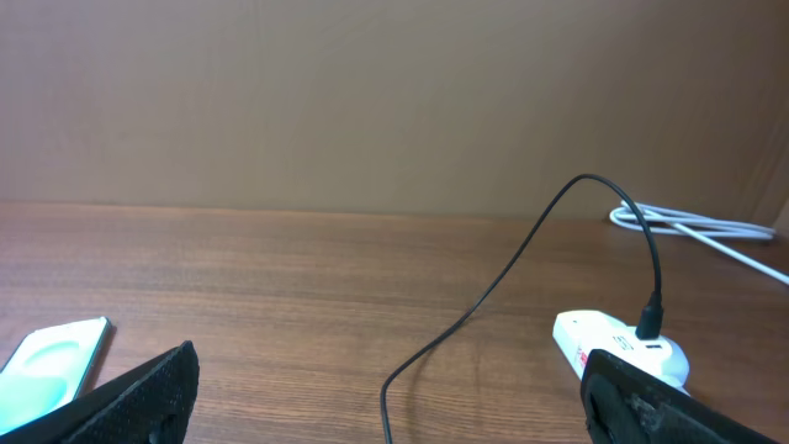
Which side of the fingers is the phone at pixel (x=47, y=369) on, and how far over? 28.6 cm left
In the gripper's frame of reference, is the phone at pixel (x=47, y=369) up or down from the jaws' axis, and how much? 17.7 cm down
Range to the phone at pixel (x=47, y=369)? 32.9 cm
